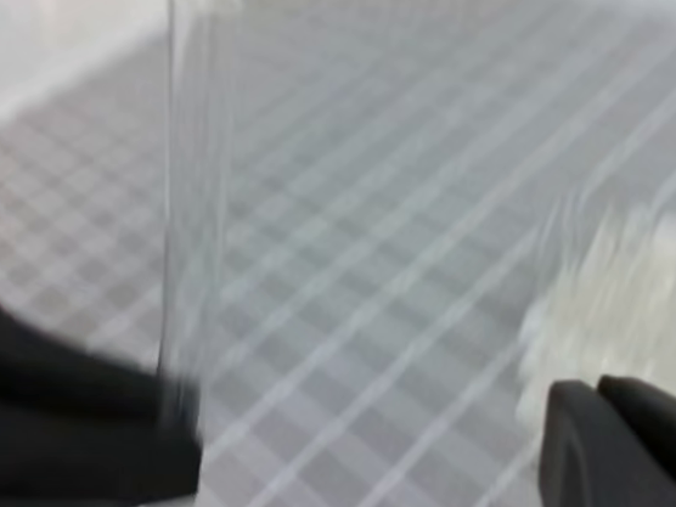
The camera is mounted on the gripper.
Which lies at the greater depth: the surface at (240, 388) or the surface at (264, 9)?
The surface at (264, 9)

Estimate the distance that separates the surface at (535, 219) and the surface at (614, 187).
0.063m

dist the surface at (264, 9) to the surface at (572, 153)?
0.426m

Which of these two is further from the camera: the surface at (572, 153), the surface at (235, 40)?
The surface at (235, 40)

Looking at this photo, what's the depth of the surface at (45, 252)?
0.593m

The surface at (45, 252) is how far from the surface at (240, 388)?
0.235m

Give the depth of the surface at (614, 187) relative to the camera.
0.543m

